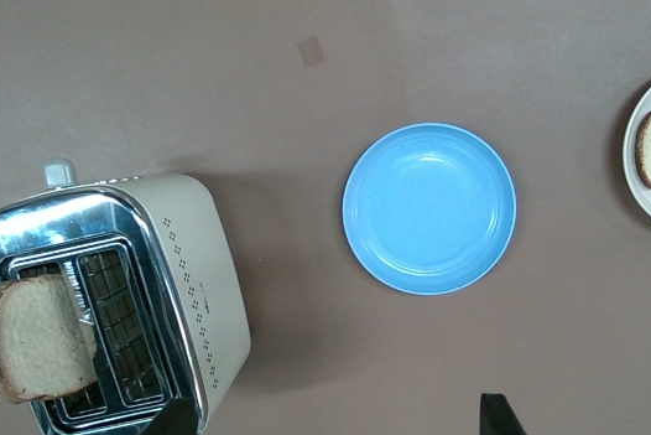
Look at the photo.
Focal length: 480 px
Measured in the wrist cam image, the toaster's vertical distance from the end effector's aim line is 0.02 metres up.
Measured in the wrist cam image, the blue plate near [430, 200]'s vertical distance from the end effector's aim line is 0.05 metres up.
